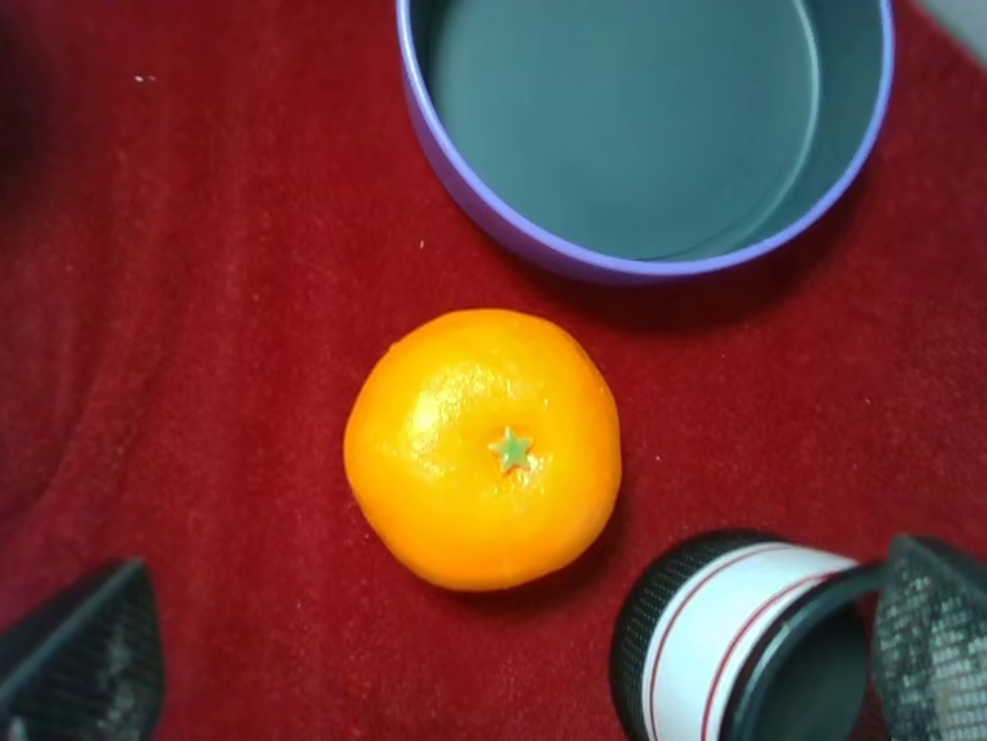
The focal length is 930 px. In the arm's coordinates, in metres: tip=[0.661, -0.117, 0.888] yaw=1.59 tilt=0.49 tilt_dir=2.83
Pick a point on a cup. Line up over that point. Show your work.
Cup: pixel (742, 642)
Where the gripper would land: (433, 532)
Error right in the picture ≈ 0.071 m
Error up in the picture ≈ -0.025 m
Picture right, in the arm's axes = (cos(yaw), sin(yaw)) = (cos(1.59), sin(1.59)) = (-0.019, 1.000)
Picture up, in the arm's axes = (-sin(yaw), cos(yaw)) = (-1.000, -0.019)
Move = error right × picture right + error up × picture up = 0.071 × (-0.019, 1.000) + (-0.025) × (-1.000, -0.019) = (0.024, 0.071) m
Goal = tip + move = (0.661, -0.117) + (0.024, 0.071) = (0.685, -0.046) m
Length of the move = √(0.024² + 0.071²) = 0.075 m
Already lined up (within 0.02 m)? 0.075 ≥ 0.02, so no
